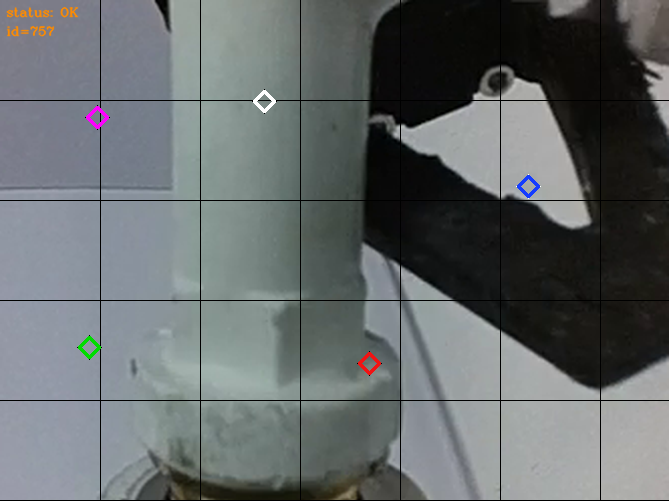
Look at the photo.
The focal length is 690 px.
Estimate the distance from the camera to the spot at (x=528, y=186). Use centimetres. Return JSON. {"answer_cm": 62.2}
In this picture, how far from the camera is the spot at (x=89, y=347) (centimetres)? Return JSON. {"answer_cm": 72.2}
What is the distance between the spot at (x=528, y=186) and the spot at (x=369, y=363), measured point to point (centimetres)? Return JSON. {"answer_cm": 59.1}
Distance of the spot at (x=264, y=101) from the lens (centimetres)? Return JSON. {"answer_cm": 5.3}
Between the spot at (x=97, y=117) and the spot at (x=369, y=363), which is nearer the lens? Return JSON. {"answer": "spot at (x=369, y=363)"}
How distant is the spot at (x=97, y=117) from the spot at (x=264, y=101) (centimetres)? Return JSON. {"answer_cm": 81.8}
